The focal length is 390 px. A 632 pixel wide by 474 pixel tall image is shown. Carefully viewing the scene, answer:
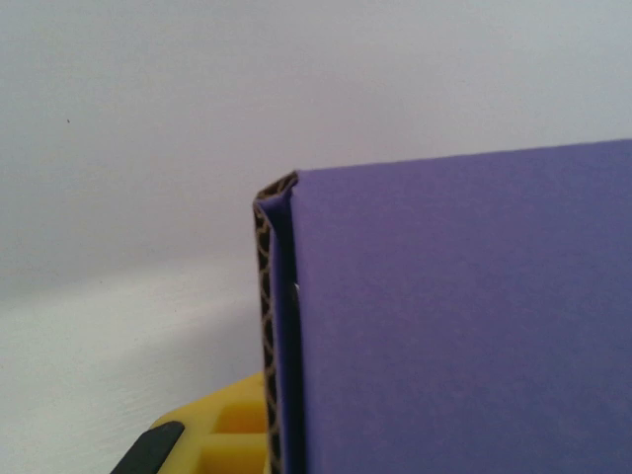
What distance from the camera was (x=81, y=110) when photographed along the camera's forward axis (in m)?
0.171

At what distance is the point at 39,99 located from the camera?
16.5 centimetres

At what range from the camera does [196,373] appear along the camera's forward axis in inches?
6.88

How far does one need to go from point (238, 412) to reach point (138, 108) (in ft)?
0.518

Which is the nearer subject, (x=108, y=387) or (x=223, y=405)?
(x=223, y=405)

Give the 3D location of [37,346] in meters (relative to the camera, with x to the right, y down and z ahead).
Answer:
(-0.111, 0.044, 0.154)

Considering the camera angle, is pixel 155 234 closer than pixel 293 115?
Yes

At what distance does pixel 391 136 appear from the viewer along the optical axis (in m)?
0.231

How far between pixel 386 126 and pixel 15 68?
7.22 inches

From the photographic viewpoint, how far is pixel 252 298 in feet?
0.618

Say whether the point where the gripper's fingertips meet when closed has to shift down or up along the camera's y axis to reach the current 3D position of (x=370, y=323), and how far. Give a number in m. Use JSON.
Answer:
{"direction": "up", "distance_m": 0.023}

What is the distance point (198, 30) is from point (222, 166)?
7.2 cm

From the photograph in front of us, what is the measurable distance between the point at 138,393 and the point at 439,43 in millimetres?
267

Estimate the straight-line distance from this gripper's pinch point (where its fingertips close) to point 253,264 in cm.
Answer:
10.5

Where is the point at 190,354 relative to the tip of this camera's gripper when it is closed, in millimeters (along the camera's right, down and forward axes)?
(-57, 18, 82)

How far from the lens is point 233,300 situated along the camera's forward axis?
0.185 meters

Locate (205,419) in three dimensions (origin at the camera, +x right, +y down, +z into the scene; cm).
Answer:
(-1.8, 3.0, 6.4)

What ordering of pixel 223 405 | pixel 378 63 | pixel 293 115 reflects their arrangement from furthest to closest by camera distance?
pixel 378 63 → pixel 293 115 → pixel 223 405

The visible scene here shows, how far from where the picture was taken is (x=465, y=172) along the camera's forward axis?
0.063 m

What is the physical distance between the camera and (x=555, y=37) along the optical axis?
300 mm

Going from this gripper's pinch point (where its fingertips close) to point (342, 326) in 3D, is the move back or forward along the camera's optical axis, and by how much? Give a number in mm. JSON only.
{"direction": "back", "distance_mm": 41}

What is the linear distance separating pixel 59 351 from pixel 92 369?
0.58 inches

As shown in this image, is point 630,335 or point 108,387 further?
point 108,387

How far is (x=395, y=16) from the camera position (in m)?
0.243

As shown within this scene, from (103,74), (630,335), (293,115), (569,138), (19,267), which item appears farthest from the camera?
(569,138)

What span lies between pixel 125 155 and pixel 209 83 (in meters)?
0.055

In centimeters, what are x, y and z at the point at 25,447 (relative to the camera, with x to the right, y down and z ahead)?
(-11.1, 8.2, 14.9)
